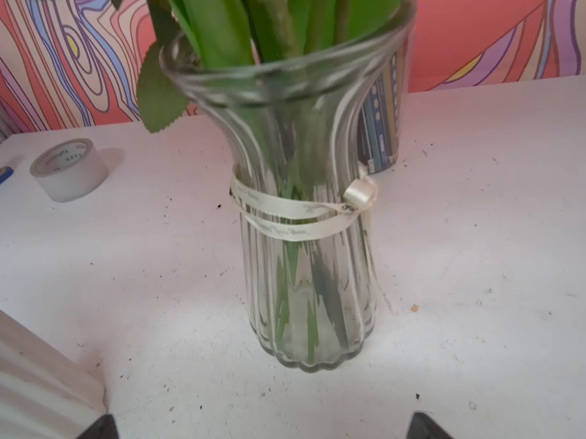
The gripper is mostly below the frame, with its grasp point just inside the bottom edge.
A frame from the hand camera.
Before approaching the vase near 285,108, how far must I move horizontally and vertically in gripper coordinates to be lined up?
0.006 meters right, 0.081 meters up.
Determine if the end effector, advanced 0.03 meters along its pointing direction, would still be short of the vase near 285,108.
Yes.
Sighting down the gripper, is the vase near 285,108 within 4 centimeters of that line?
No.
